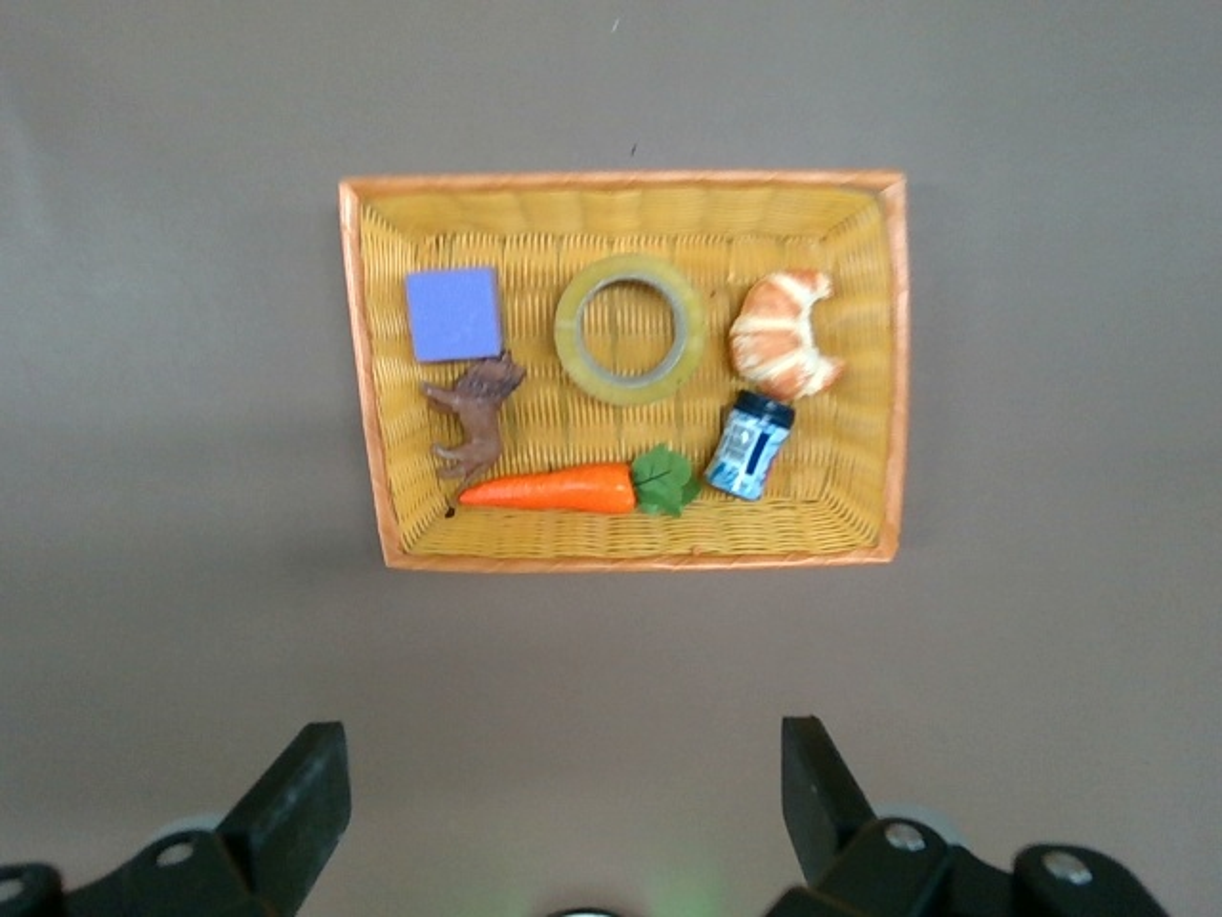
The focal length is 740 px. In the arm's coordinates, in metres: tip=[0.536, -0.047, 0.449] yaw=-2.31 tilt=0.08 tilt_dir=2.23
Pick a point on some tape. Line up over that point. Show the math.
Tape: pixel (621, 268)
Going straight down, the gripper lands at: (604, 427)
Gap right in the image ≈ 0.016 m
Gap up in the image ≈ 0.124 m
Image right, in the arm's axes = (cos(yaw), sin(yaw)) = (cos(-2.31), sin(-2.31)) = (-0.674, -0.739)
Image up, in the arm's axes = (-sin(yaw), cos(yaw)) = (0.739, -0.674)
Move = gap right × image right + gap up × image up = 0.016 × (-0.674, -0.739) + 0.124 × (0.739, -0.674) = (0.081, -0.095) m
Goal = tip + move = (0.536, -0.047) + (0.081, -0.095) = (0.617, -0.142) m
Length of the move = √(0.081² + (-0.095)²) = 0.125 m
Lined up before the move (within 0.02 m)? 0.125 ≥ 0.02, so no
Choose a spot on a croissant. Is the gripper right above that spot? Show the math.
Croissant: pixel (774, 352)
Going straight down, the gripper lands at: (604, 427)
Gap right in the image ≈ 0.127 m
Gap up in the image ≈ 0.061 m
Image right, in the arm's axes = (cos(yaw), sin(yaw)) = (cos(-2.31), sin(-2.31)) = (-0.674, -0.739)
Image up, in the arm's axes = (-sin(yaw), cos(yaw)) = (0.739, -0.674)
Move = gap right × image right + gap up × image up = 0.127 × (-0.674, -0.739) + 0.061 × (0.739, -0.674) = (-0.041, -0.135) m
Goal = tip + move = (0.536, -0.047) + (-0.041, -0.135) = (0.495, -0.182) m
Length of the move = √((-0.041)² + (-0.135)²) = 0.141 m
Lined up (within 0.02 m)? 0.141 ≥ 0.02, so no
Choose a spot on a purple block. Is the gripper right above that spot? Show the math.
Purple block: pixel (451, 304)
Going straight down, the gripper lands at: (604, 427)
Gap right in the image ≈ -0.104 m
Gap up in the image ≈ 0.098 m
Image right, in the arm's axes = (cos(yaw), sin(yaw)) = (cos(-2.31), sin(-2.31)) = (-0.674, -0.739)
Image up, in the arm's axes = (-sin(yaw), cos(yaw)) = (0.739, -0.674)
Move = gap right × image right + gap up × image up = -0.104 × (-0.674, -0.739) + 0.098 × (0.739, -0.674) = (0.143, 0.011) m
Goal = tip + move = (0.536, -0.047) + (0.143, 0.011) = (0.679, -0.036) m
Length of the move = √(0.143² + 0.011²) = 0.143 m
Lined up (within 0.02 m)? 0.143 ≥ 0.02, so no
